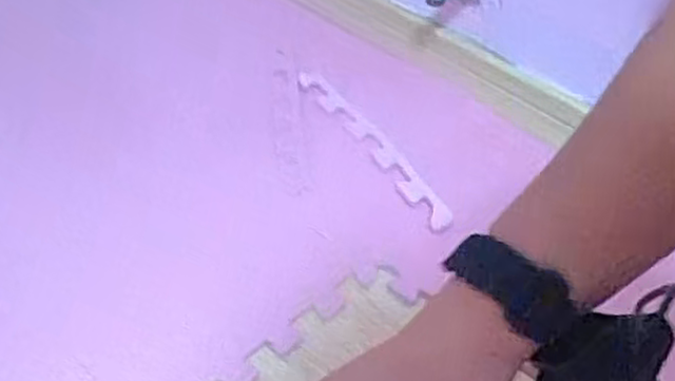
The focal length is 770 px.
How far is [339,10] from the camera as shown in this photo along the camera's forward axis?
3.635ft

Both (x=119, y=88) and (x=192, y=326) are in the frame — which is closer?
(x=192, y=326)

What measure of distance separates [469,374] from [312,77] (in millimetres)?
745

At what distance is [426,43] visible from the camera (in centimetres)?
100.5

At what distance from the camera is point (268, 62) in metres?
1.019

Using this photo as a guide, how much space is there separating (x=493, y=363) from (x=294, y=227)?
49.8 cm

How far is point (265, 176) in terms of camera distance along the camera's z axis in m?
0.837

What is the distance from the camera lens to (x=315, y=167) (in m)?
0.862

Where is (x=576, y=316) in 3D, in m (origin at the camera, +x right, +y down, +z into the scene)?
(0.104, 0.055, 0.333)

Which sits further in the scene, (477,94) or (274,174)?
(477,94)

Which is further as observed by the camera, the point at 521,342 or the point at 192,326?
the point at 192,326

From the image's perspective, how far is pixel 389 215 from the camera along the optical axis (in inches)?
32.11

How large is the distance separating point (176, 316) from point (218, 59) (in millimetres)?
429

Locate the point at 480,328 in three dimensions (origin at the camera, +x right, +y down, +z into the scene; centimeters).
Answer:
(5.7, 5.5, 30.7)

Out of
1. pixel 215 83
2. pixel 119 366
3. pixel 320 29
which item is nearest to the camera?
pixel 119 366

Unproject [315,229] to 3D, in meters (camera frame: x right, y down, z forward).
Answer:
(-0.022, 0.040, 0.787)

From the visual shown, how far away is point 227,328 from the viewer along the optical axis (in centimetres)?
68.8

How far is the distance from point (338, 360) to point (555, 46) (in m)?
0.450

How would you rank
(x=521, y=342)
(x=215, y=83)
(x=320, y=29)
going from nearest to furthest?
(x=521, y=342) < (x=215, y=83) < (x=320, y=29)

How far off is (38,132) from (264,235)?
0.349 meters

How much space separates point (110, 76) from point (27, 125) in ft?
0.424

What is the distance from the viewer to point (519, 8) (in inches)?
35.32

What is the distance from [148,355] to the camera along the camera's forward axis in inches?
25.97
